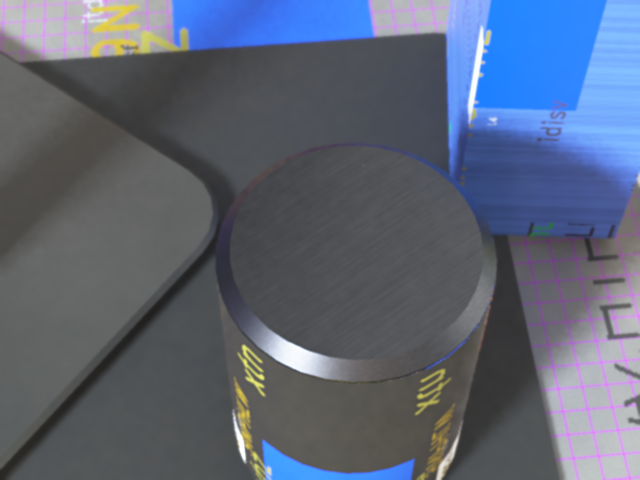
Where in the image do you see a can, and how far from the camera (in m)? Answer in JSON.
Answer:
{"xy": [352, 314], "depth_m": 0.312}

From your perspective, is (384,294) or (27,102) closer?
(384,294)

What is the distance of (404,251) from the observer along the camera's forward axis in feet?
1.06

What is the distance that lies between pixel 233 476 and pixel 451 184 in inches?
5.22

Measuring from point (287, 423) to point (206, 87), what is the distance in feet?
0.64

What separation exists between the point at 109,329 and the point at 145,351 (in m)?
0.01

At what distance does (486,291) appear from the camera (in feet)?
1.04

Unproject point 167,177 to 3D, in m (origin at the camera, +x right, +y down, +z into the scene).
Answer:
(-0.056, -0.023, 0.457)

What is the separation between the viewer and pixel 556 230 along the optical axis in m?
0.45

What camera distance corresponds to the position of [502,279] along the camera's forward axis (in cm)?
44.6

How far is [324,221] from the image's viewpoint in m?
0.33

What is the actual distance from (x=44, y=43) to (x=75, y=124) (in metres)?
0.06

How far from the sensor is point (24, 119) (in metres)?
0.47

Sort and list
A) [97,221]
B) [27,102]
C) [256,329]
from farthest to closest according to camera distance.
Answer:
[27,102] > [97,221] > [256,329]

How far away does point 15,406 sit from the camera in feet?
1.33

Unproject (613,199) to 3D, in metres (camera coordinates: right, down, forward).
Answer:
(0.103, -0.014, 0.434)

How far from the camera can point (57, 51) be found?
50.7cm
